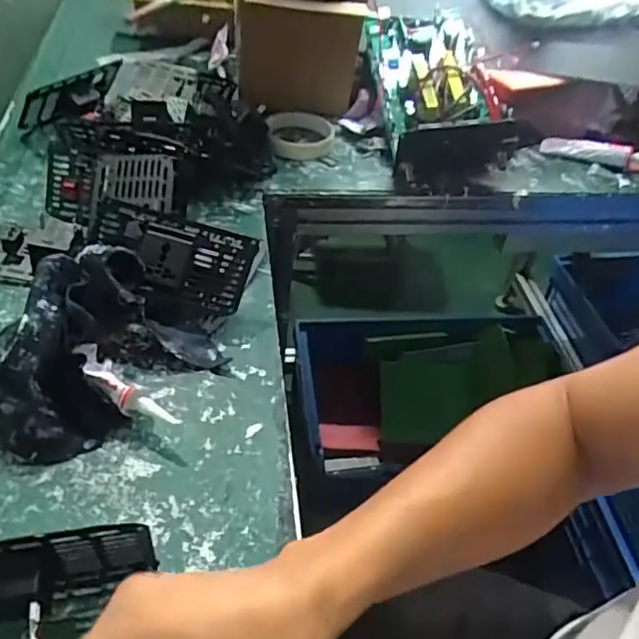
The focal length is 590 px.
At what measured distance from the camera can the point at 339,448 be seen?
42.82 inches

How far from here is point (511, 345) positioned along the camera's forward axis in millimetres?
1208

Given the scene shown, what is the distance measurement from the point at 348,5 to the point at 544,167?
0.296 meters

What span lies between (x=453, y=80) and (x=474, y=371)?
2.305 ft

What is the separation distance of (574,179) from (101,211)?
1.739 feet

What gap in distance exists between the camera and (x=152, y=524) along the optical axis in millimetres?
360

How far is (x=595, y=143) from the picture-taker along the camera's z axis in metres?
0.748

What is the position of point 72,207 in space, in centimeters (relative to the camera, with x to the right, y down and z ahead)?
(-23.0, -10.4, 54.9)

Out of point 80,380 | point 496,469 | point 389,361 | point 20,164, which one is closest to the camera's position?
point 496,469

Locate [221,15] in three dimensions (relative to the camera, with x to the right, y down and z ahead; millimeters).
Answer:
(-131, -407, 802)

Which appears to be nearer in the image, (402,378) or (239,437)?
(239,437)

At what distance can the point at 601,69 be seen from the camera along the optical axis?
808 millimetres

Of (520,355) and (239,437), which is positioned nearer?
(239,437)

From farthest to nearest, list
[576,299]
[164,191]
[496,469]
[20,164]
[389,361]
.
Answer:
[576,299] → [389,361] → [20,164] → [164,191] → [496,469]

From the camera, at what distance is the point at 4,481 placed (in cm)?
36.8

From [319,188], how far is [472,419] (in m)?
0.344

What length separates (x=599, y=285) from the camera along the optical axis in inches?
57.22

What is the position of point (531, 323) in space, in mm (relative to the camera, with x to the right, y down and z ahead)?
(432, 8, 1218)

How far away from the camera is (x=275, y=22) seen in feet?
2.031

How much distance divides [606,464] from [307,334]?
2.730 ft

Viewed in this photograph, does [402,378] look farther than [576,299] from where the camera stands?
No

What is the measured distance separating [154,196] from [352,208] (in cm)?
23.0

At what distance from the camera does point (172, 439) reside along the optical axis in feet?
1.328
